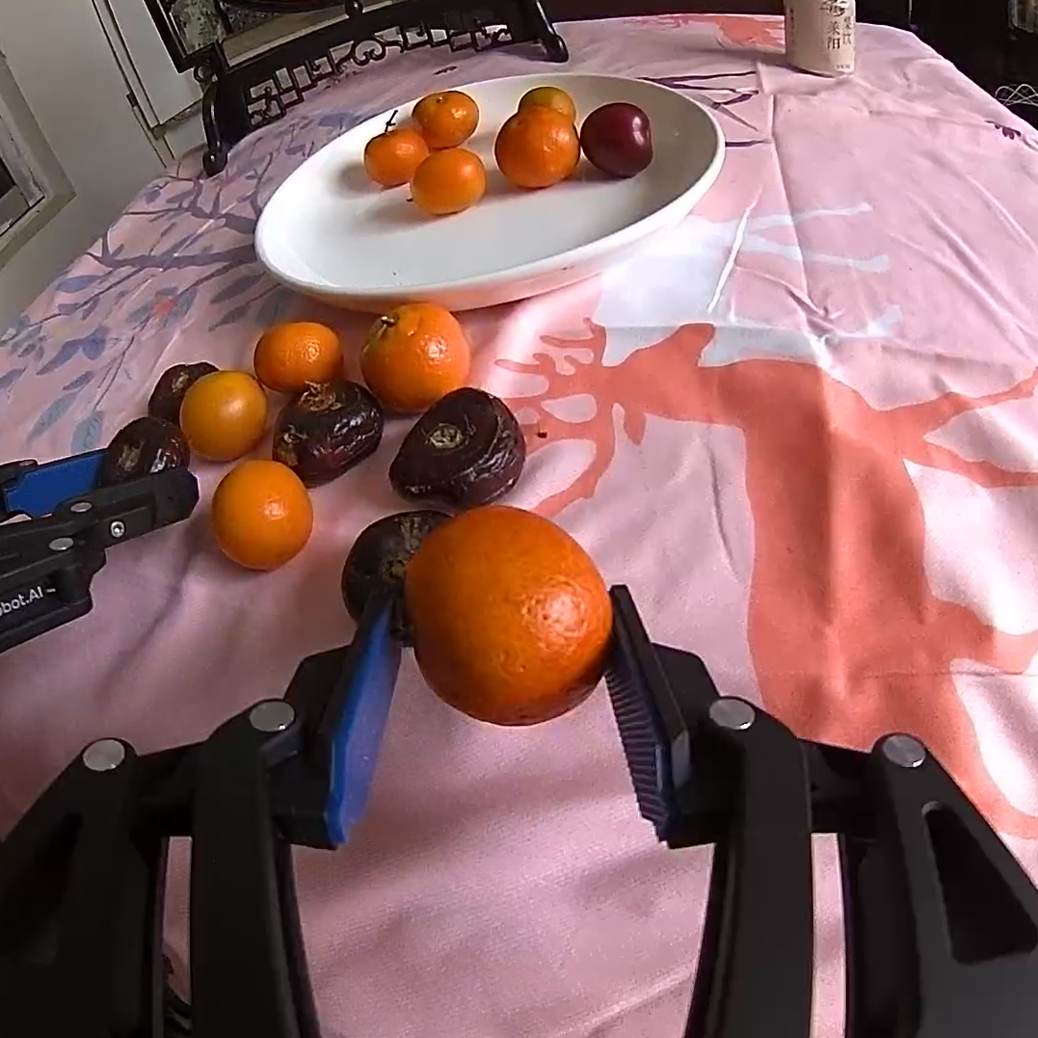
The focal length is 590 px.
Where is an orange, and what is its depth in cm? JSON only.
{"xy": [504, 599], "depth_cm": 10.0}
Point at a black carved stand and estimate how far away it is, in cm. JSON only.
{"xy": [489, 13], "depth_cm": 50.3}
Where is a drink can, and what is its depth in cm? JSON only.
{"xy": [820, 4], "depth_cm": 32.5}
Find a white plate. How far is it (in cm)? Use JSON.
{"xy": [344, 239], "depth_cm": 30.7}
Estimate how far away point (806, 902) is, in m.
0.041
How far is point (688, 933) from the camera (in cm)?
9.5
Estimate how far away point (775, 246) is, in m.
0.235
